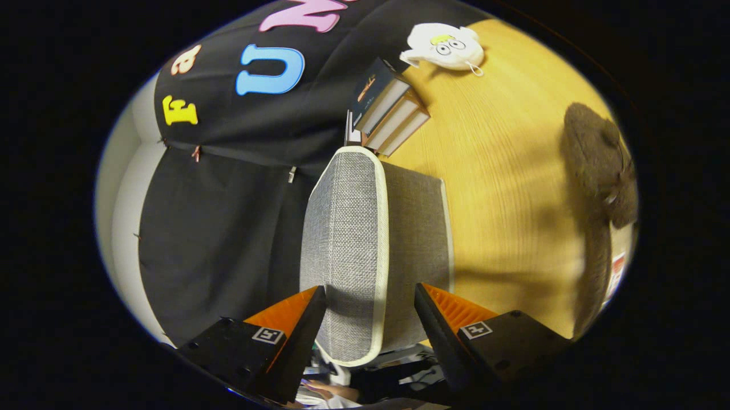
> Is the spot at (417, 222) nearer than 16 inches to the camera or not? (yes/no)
Yes.
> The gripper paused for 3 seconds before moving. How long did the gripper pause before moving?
The gripper paused for 3 seconds.
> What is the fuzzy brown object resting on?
The fuzzy brown object is resting on the wooden surface.
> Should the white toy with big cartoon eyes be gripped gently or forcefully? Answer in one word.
Gently
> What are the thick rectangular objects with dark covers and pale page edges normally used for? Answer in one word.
Reading
